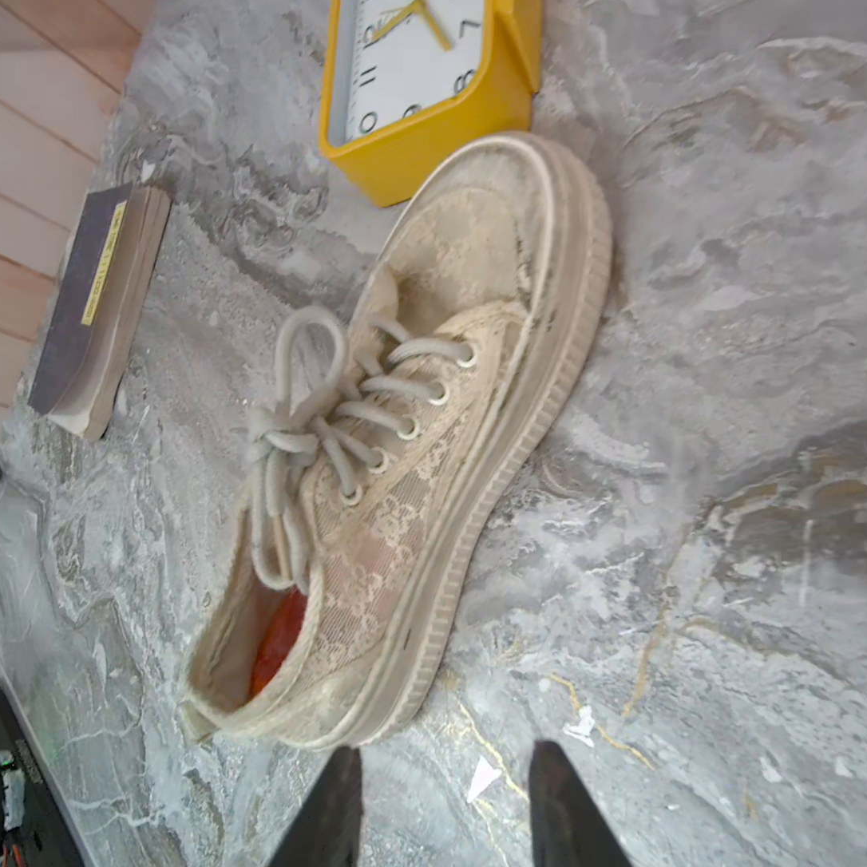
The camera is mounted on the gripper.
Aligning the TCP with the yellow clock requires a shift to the left.
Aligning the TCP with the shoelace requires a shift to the left.
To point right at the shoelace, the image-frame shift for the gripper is up.
